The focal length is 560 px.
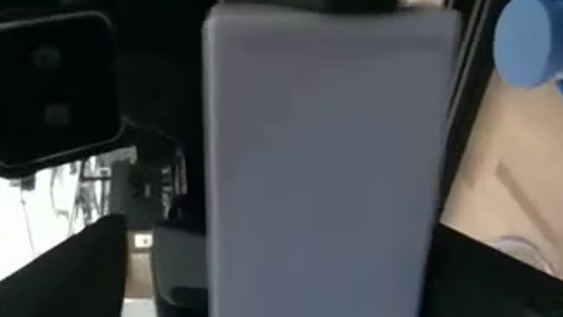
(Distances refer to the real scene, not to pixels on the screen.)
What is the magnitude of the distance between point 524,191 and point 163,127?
0.354 metres

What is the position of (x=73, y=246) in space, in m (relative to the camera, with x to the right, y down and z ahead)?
(-0.032, 0.014, 0.084)

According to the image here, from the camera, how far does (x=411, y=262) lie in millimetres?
88

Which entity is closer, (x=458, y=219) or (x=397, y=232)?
(x=397, y=232)

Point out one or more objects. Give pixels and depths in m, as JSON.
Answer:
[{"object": "blue cap", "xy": [555, 35], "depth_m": 0.261}]

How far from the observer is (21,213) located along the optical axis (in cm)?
463.4

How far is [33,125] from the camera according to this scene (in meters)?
0.150

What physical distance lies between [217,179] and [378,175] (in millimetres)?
23

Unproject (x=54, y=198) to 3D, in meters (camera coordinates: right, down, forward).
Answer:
(-2.043, 0.359, 4.852)

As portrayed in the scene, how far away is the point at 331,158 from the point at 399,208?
13mm

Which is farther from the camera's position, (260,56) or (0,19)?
(0,19)

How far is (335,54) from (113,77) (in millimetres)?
96

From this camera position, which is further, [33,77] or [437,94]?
[33,77]

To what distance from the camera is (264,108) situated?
7.5cm

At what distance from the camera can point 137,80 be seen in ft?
0.504

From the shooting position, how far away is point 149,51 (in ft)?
0.494

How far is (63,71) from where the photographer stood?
0.147 m

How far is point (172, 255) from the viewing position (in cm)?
15.3
